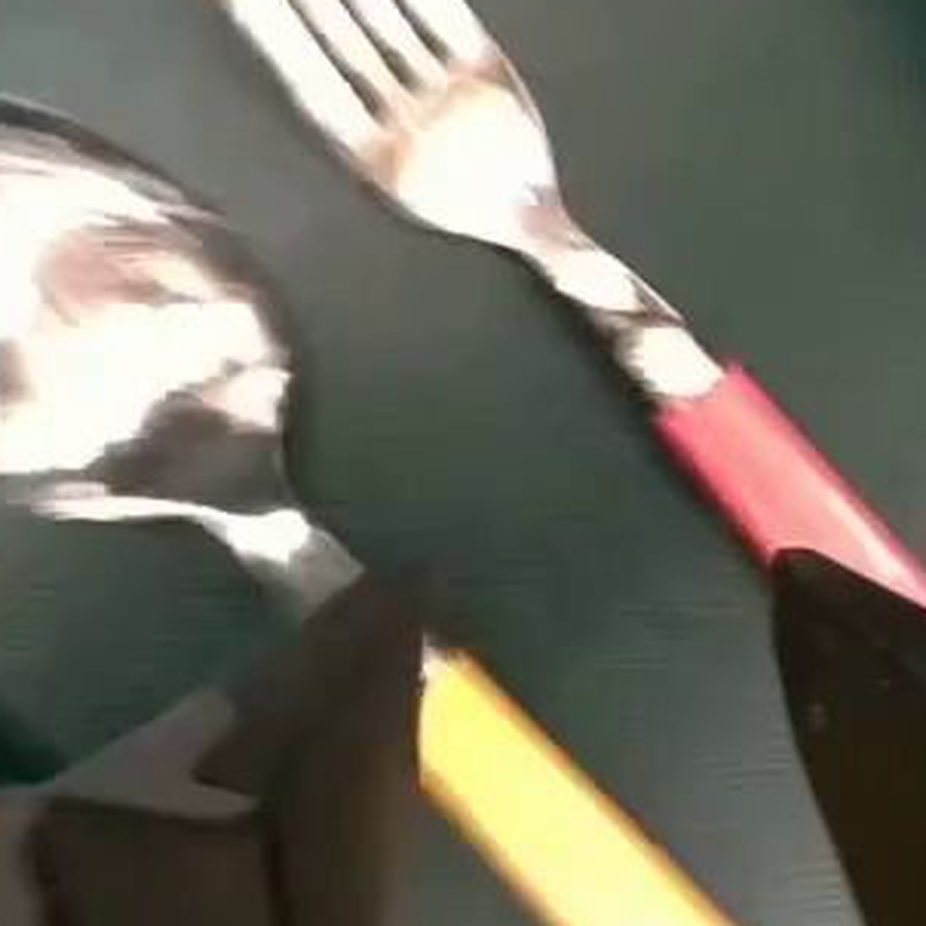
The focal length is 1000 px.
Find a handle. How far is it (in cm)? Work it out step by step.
Location: (596, 878)
Edges: (515, 891), (606, 800)
Size in the image = √((606 − 515)² + (891 − 800)²) = 129 px
Actual size ≈ 1.8 cm
Distance = focal length × actual size / size in the image = 1000 × 1.8 / 129 = 14.0 cm
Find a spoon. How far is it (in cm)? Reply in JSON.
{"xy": [72, 286], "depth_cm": 13.3}
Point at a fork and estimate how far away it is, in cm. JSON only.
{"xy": [344, 1], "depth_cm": 14.0}
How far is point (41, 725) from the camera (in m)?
0.132
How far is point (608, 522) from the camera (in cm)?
14.9
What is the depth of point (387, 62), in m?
0.141
